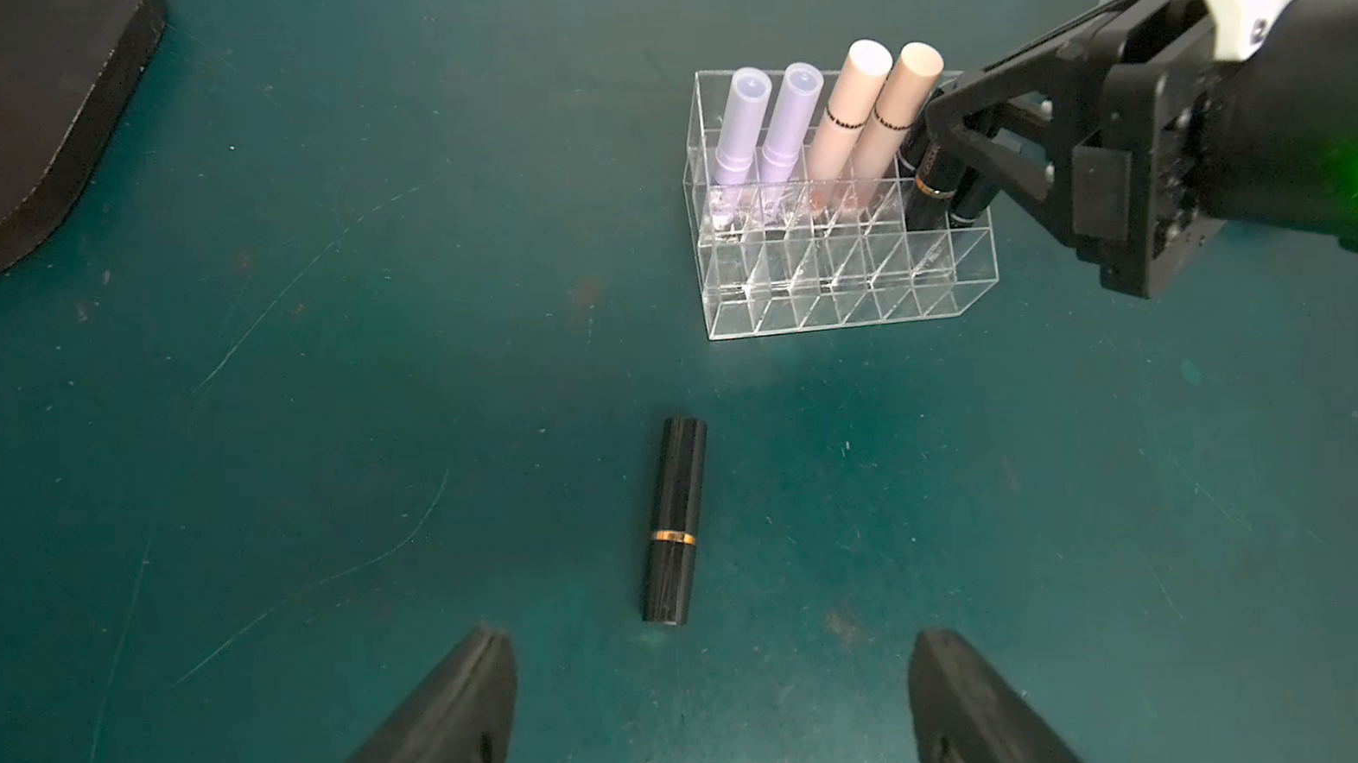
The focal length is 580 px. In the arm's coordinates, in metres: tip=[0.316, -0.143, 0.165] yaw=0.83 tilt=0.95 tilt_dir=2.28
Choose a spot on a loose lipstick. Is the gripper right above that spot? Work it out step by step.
Loose lipstick: pixel (675, 519)
Where the gripper would land: (653, 659)
Error right in the image: about 0.006 m
Error up in the image: about 0.049 m
Image right, in the arm's axes = (cos(yaw), sin(yaw)) = (cos(0.83), sin(0.83)) = (0.675, 0.738)
Image up, in the arm's axes = (-sin(yaw), cos(yaw)) = (-0.738, 0.675)
Move = error right * image right + error up * image up = 0.006 * (0.675, 0.738) + 0.049 * (-0.738, 0.675) = (-0.032, 0.038) m
Goal = tip + move = (0.316, -0.143) + (-0.032, 0.038) = (0.284, -0.105) m
Distance to move = sqrt((-0.032)^2 + 0.038^2) = 0.050 m
Lined up (within 0.02 m)? 0.050 >= 0.02, so no
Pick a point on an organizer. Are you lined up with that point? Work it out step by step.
Organizer: pixel (792, 300)
Where the gripper would land: (653, 659)
Error right in the image: about 0.063 m
Error up in the image: about 0.153 m
Image right, in the arm's axes = (cos(yaw), sin(yaw)) = (cos(0.83), sin(0.83)) = (0.675, 0.738)
Image up, in the arm's axes = (-sin(yaw), cos(yaw)) = (-0.738, 0.675)
Move = error right * image right + error up * image up = 0.063 * (0.675, 0.738) + 0.153 * (-0.738, 0.675) = (-0.070, 0.150) m
Goal = tip + move = (0.316, -0.143) + (-0.070, 0.150) = (0.246, 0.007) m
Distance to move = sqrt((-0.070)^2 + 0.150^2) = 0.166 m
Lined up (within 0.02 m)? 0.166 >= 0.02, so no
